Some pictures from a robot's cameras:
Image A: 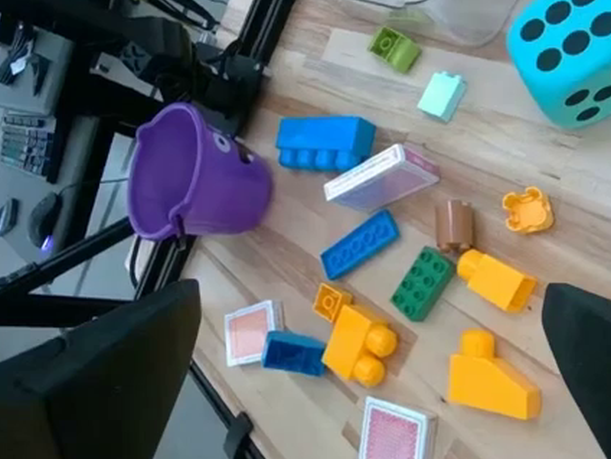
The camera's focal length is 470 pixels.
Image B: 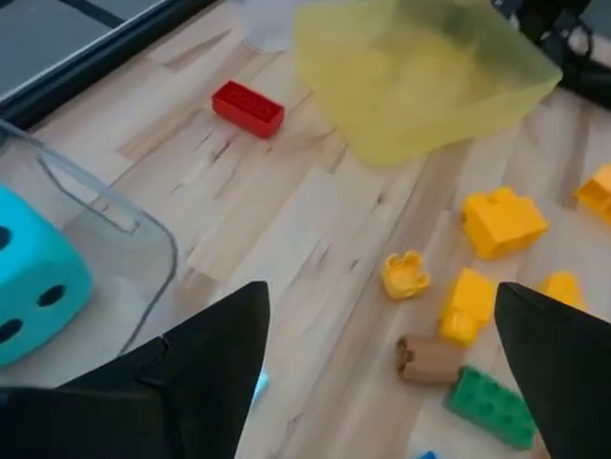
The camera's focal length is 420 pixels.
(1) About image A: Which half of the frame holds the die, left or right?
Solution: right
